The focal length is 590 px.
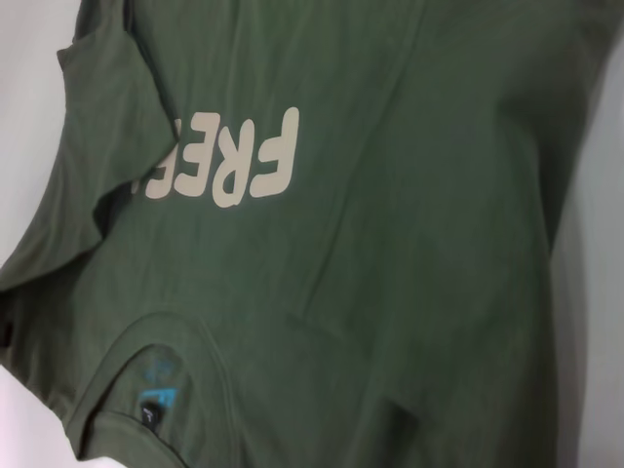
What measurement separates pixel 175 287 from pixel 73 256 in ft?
0.473

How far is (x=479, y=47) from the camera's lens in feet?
0.725

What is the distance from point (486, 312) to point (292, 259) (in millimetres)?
108

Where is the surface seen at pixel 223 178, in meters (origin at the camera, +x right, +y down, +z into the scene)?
(-0.055, -0.033, 0.344)

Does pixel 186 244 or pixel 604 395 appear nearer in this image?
pixel 604 395

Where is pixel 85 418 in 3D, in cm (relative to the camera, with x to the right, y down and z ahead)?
(-15.8, 12.4, 40.6)

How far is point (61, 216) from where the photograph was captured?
0.480 meters

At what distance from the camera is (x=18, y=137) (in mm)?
663

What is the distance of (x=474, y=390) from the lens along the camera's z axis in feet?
0.672

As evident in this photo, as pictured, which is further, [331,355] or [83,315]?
[83,315]

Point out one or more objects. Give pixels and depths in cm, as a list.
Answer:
- shirt (390, 245): 24.4 cm

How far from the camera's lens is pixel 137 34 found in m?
0.460

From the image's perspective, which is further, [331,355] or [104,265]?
[104,265]

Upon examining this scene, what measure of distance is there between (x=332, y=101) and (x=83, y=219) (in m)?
0.261

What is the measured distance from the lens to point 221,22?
1.225 ft

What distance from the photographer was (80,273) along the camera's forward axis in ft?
1.503

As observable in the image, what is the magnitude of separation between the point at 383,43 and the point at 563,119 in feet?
0.320

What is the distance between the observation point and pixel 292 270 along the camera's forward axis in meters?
0.285
